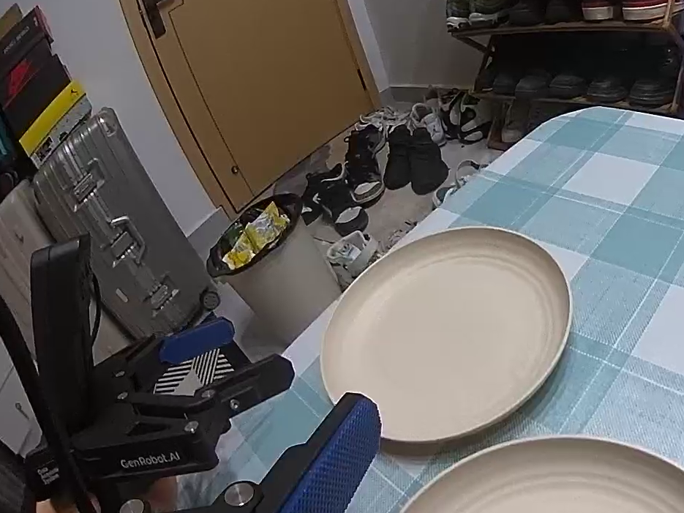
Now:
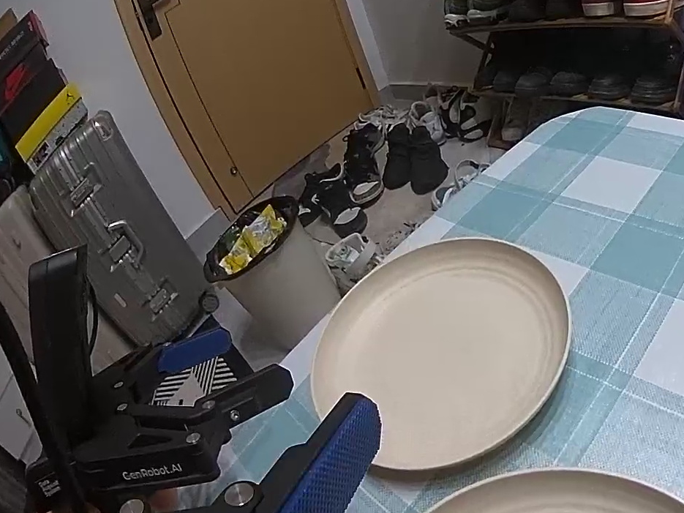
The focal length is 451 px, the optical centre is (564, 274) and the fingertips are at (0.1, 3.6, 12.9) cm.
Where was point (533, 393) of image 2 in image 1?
[534, 372]
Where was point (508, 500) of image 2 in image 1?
[511, 469]
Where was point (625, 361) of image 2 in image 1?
[624, 341]
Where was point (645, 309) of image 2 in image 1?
[642, 293]
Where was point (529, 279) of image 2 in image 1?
[531, 265]
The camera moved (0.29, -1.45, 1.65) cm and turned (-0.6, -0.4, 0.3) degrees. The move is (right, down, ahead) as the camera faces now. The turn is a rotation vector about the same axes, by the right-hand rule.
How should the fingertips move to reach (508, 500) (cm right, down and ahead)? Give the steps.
Match in image 1: (511, 469)
Lens distortion: too large to triangulate
Estimated depth ≈ 21.7 cm
Right of the camera ≈ -3.0 cm
Down from the camera ≈ 12.0 cm
Offset = (right, down, depth) − fingertips = (-3.0, 12.0, 21.7) − (0.1, 3.6, 12.9) = (-3.1, 8.4, 8.8) cm
If I closed now, would that point be between the fingertips? no
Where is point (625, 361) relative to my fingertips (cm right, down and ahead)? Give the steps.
Match in image 1: (624, 341)
Lens distortion: small
Without the rotation = (624, 341) rotated by (0.6, 0.4, -0.3) degrees = (627, 336)
Disparity in y = 336 − 361 = -25 px
Pixels from centre = 336 − 274 = 62 px
Depth = (focal length × move down − pixels from centre × move ahead) ÷ disparity = (451 × (-1.45) − 62 × 1.65) ÷ (-25) = (-653.95 − 102.3) ÷ (-25) = -756.25 ÷ (-25) = 30.2 cm
Right of the camera = (x − centre x) × depth ÷ focal length = (625 − 564) × 30.2 ÷ 451 = 4.1 cm
Down from the camera = (y − centre y) × depth ÷ focal length = (361 − 274) × 30.2 ÷ 451 = 5.8 cm
Offset = (right, down, depth) − fingertips = (4.1, 5.8, 30.2) − (0.1, 3.6, 12.9) = (4.0, 2.2, 17.3) cm
If I closed now, would that point be between the fingertips? no
